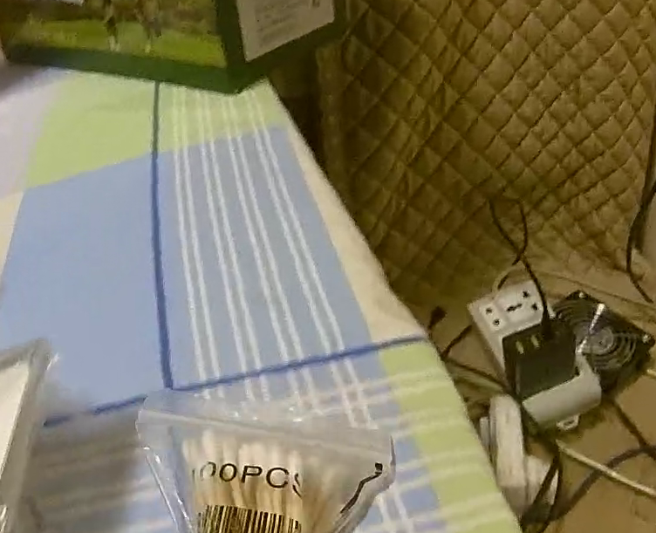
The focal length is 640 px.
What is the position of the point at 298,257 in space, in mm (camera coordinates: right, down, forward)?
(-12, -4, 273)

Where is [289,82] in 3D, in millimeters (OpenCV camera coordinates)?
(-31, -167, 575)

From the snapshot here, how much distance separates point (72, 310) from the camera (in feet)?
0.844

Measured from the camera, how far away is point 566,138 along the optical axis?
2.215ft

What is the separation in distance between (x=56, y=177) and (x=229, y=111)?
109 mm

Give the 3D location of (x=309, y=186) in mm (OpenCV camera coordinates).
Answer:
(-8, -39, 315)

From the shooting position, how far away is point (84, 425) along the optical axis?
8.26 inches

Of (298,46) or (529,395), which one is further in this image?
(529,395)

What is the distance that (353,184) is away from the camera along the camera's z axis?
0.630 meters

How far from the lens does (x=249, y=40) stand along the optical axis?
39.4 cm

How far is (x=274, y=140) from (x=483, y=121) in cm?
35.6

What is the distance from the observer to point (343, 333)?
9.35 inches

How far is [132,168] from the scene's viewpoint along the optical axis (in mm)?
342

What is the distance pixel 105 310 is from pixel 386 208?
1.415 ft

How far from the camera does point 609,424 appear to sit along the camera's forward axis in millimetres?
576

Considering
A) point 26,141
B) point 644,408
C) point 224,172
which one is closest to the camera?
point 224,172

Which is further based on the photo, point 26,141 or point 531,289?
point 531,289

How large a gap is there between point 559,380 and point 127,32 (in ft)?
1.450

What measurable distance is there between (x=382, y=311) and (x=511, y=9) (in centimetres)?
46.8

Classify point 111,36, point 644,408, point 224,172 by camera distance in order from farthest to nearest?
point 644,408
point 111,36
point 224,172

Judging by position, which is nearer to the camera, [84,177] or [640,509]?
[84,177]

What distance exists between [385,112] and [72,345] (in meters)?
0.425

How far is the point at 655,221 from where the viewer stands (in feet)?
2.424
